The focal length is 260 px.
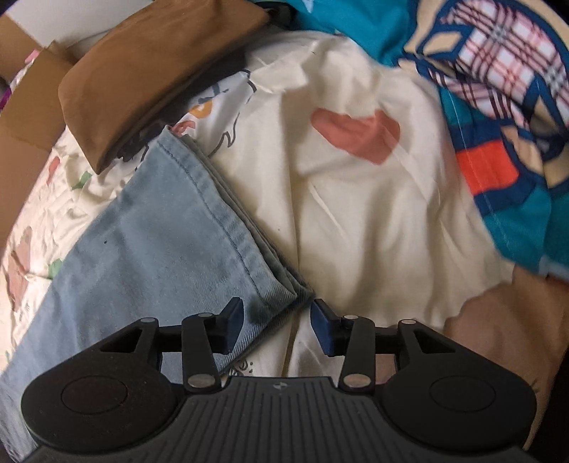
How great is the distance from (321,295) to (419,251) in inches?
2.98

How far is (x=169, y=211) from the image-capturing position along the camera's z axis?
234 mm

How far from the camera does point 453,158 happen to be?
15.7 cm

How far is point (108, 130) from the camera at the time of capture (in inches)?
9.38

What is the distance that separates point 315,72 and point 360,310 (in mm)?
219

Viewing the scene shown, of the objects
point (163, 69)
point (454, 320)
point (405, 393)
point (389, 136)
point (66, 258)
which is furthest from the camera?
point (66, 258)

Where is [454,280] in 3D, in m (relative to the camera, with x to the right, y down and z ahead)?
(0.118, 0.027, 0.153)

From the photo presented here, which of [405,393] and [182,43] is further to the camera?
[182,43]

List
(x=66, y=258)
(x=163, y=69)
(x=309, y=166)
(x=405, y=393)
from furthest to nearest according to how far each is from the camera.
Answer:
(x=66, y=258) → (x=163, y=69) → (x=309, y=166) → (x=405, y=393)

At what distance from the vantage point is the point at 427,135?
157mm

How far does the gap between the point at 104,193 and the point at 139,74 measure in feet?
0.512

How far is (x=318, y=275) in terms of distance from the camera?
0.189 m

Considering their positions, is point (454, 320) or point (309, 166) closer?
point (454, 320)

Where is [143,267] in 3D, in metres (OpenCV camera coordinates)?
(-0.135, 0.026, 0.232)

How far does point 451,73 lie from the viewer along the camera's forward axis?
0.142 m

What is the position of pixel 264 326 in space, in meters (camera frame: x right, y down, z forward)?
(-0.012, 0.060, 0.179)

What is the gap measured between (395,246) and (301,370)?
0.109 meters

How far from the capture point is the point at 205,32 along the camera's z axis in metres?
0.226

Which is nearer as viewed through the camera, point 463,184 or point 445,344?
point 445,344

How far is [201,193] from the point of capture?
8.69 inches

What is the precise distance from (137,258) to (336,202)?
0.196 meters

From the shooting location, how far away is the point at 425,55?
6.01 inches

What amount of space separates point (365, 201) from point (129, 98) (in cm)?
27.5
